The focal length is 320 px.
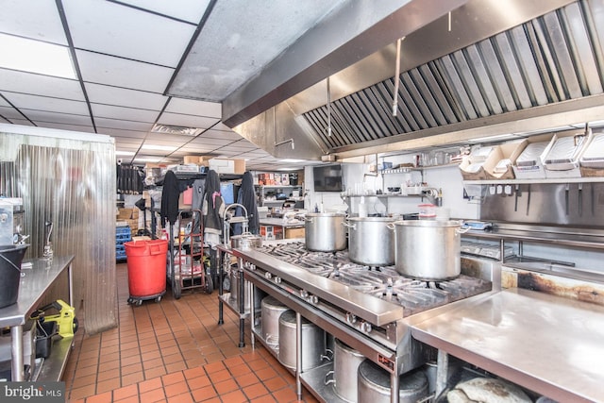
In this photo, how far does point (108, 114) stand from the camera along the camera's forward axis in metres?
3.91

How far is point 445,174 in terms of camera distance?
532 cm

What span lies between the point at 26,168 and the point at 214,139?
2.78 m

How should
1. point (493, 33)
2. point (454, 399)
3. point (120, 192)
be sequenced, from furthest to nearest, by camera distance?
point (120, 192) > point (493, 33) > point (454, 399)

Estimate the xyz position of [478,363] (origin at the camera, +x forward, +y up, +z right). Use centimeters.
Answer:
(107, -55, 59)

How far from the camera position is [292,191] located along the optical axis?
1138 cm

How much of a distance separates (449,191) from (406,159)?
115 centimetres

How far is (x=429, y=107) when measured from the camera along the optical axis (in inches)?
83.2

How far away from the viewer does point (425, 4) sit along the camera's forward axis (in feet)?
3.97

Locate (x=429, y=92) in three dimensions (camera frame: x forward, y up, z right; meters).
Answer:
(2.04, 0.71, 0.83)

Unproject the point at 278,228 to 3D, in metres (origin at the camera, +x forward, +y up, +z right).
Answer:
(7.01, -0.61, -0.51)

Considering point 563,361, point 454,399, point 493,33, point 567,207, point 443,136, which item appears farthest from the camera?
point 567,207

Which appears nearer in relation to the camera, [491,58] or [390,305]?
[390,305]

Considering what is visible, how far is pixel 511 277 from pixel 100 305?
3.81 m

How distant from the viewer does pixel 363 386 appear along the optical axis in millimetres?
1593

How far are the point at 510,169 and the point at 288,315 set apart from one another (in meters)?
2.81

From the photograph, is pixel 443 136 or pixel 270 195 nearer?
pixel 443 136

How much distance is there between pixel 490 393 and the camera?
120 centimetres

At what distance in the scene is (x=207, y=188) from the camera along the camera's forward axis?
14.9ft

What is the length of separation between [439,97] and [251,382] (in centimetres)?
242

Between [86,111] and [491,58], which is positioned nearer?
[491,58]

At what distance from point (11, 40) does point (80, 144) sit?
1385mm

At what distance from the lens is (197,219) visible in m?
4.95
